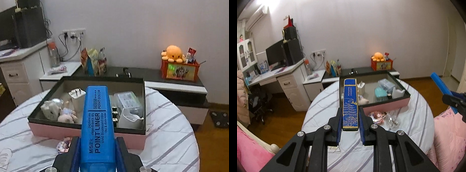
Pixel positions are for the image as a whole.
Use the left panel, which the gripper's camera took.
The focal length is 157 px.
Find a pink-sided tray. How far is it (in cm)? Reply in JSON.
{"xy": [54, 132], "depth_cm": 35.3}
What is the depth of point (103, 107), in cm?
12.7
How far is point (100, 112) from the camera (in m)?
0.123
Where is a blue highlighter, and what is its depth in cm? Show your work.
Position in the image: (97, 142)
Edges: (80, 145), (115, 145)
Size in the image = 115 - 80 = 35 px
True size ≈ 2.5 cm
Distance from the camera = focal length × true size / size in the image = 157 × 2.5 / 35 = 11.2 cm
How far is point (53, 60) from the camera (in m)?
1.513
